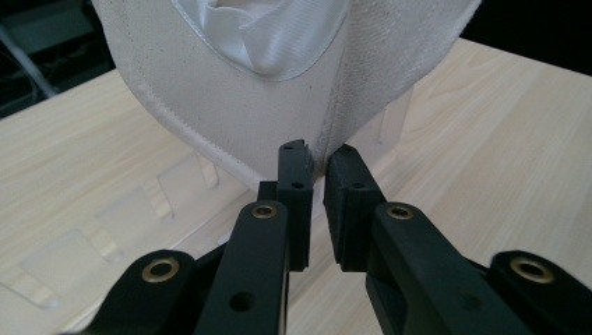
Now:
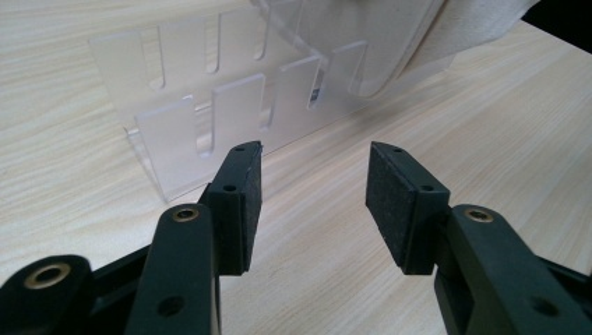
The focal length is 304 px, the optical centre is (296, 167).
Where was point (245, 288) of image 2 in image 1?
out of view
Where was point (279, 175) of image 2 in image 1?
out of view
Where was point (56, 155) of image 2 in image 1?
out of view
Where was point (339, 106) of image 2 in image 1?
hidden
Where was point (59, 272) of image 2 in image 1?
on the gripper
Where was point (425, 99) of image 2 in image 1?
hidden
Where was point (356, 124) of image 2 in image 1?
hidden
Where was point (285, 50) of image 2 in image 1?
[200, 196]
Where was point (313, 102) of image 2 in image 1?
hidden
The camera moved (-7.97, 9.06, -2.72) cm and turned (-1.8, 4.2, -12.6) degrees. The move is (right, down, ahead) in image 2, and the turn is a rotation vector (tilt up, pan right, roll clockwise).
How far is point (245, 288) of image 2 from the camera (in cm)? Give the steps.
Match in image 1: out of view, so can't triangulate
Depth ~ 15.6 cm
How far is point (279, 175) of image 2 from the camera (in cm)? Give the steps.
Match in image 1: out of view, so can't triangulate
Depth ~ 20.3 cm
